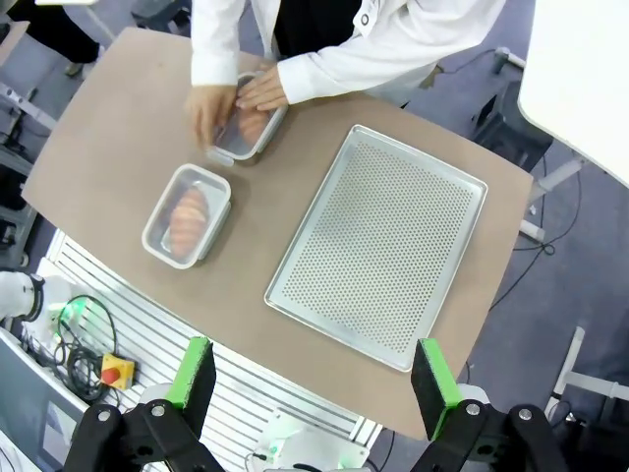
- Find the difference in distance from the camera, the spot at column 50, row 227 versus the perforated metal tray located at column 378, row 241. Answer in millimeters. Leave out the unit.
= 1066
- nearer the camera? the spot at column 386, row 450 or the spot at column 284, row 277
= spot at column 284, row 277
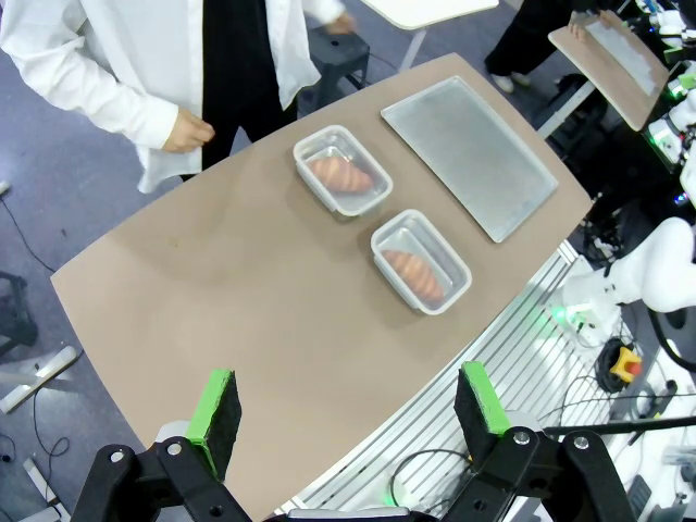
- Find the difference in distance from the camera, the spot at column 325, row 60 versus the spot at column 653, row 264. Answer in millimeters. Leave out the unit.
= 879
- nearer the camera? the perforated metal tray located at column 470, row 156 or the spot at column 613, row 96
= perforated metal tray located at column 470, row 156
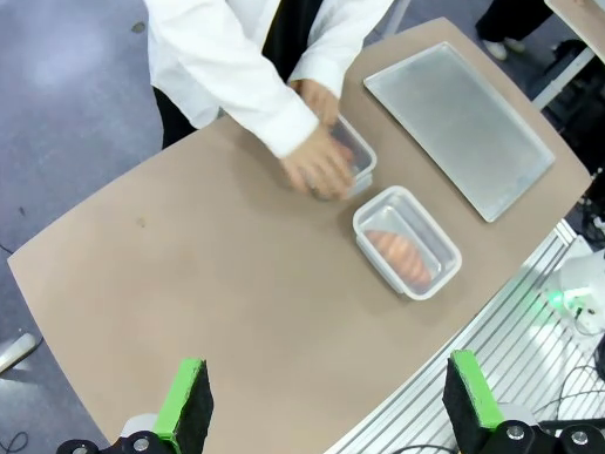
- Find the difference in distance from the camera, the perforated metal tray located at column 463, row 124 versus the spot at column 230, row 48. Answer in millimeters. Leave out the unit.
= 327
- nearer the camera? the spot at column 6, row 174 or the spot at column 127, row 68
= spot at column 6, row 174
